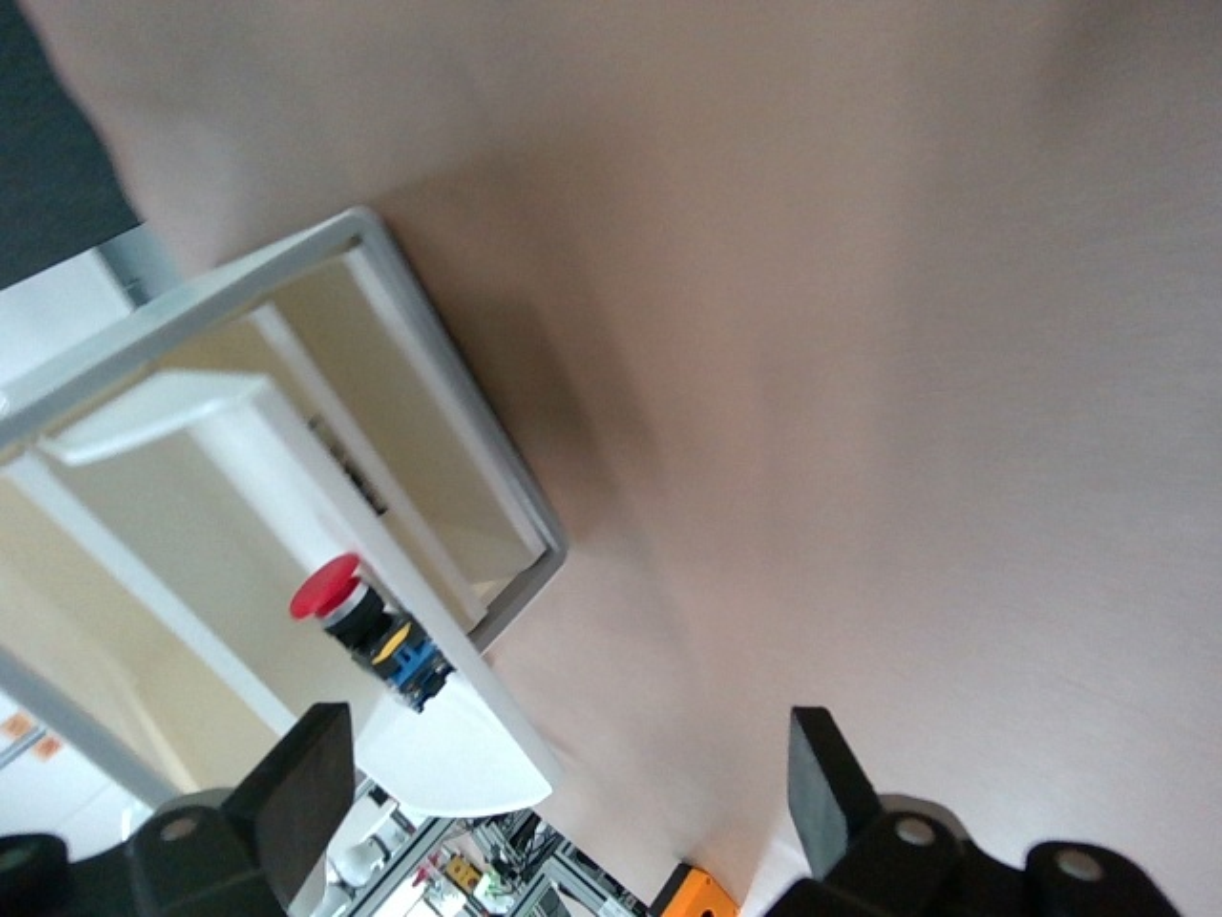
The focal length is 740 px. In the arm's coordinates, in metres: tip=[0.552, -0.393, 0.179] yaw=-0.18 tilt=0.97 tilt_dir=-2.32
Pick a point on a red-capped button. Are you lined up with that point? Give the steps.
Red-capped button: pixel (333, 581)
Spot straight below the gripper: (903, 326)
Offset right in the picture ≈ -0.173 m
Offset up in the picture ≈ -0.127 m
Picture right, in the arm's axes = (cos(yaw), sin(yaw)) = (cos(-0.18), sin(-0.18)) = (0.984, -0.179)
Picture up, in the arm's axes = (-sin(yaw), cos(yaw)) = (0.179, 0.984)
Move = offset right × picture right + offset up × picture up = -0.173 × (0.984, -0.179) + (-0.127) × (0.179, 0.984) = (-0.193, -0.094) m
Target = tip + move = (0.552, -0.393) + (-0.193, -0.094) = (0.359, -0.487) m
Distance to move = √((-0.193)² + (-0.094)²) = 0.215 m
Lined up (within 0.02 m)? 0.215 ≥ 0.02, so no
